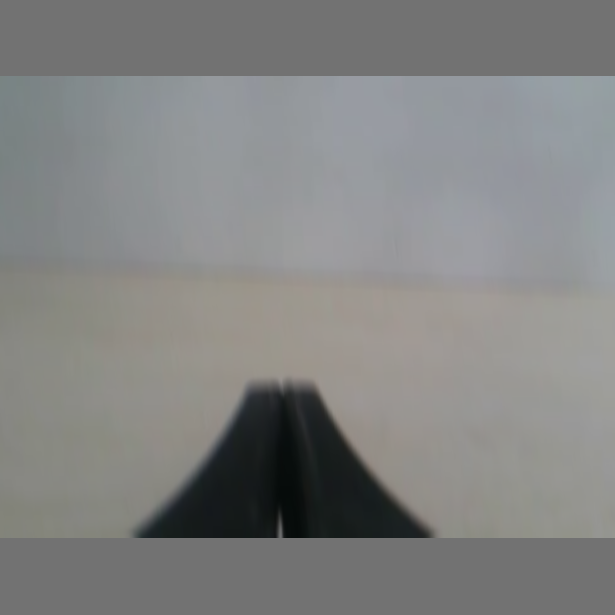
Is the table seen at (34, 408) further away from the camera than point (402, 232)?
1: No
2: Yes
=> 1
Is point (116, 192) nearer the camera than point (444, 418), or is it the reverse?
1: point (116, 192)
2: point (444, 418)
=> 2
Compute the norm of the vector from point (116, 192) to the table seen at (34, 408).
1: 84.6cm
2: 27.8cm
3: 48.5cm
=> 2
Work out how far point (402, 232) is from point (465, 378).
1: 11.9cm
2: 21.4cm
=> 2
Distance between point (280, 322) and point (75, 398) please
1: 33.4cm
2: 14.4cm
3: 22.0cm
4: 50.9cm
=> 3
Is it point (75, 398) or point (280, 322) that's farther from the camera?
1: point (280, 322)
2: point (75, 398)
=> 1
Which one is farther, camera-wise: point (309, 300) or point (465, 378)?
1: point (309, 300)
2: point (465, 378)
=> 1
